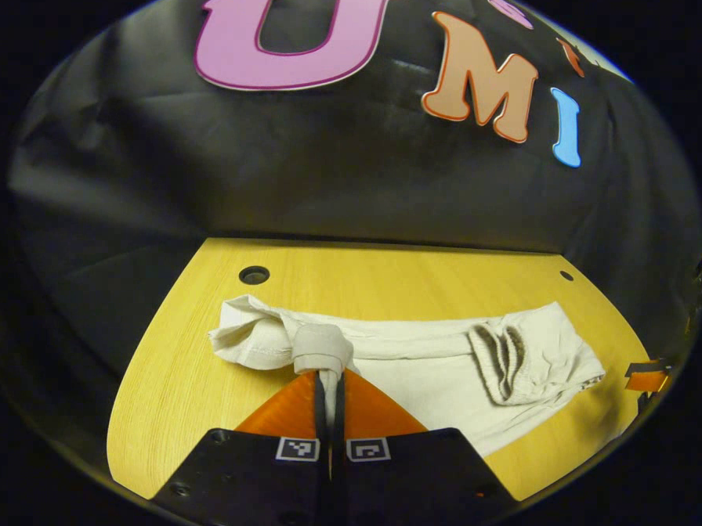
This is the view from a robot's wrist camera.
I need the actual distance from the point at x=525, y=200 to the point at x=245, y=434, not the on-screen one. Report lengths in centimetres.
The distance is about 72.1 cm.
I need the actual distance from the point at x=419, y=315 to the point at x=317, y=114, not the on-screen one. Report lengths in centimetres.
The distance is about 37.5 cm.
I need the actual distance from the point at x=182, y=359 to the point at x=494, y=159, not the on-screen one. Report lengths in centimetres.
The distance is about 67.2 cm.
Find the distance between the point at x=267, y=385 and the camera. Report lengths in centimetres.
Depth: 23.5 cm.
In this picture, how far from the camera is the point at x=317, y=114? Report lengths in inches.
Around 12.2 in.
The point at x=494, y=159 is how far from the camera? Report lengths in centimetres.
It's roughly 43.0 cm from the lens.
